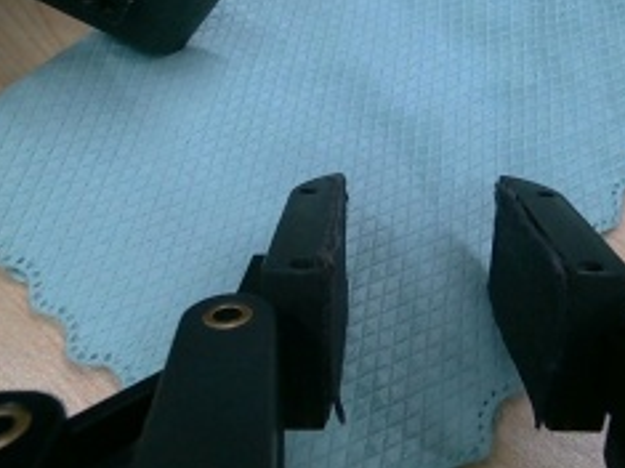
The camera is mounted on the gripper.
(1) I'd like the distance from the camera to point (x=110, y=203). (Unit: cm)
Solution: 11.9 centimeters
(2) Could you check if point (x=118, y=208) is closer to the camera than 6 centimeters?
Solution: No
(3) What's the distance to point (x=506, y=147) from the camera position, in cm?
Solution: 12.2 centimeters
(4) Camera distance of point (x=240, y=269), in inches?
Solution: 4.0 inches
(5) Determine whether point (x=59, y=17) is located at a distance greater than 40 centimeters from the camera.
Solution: No
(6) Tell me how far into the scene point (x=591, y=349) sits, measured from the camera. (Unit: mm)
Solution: 67 millimeters
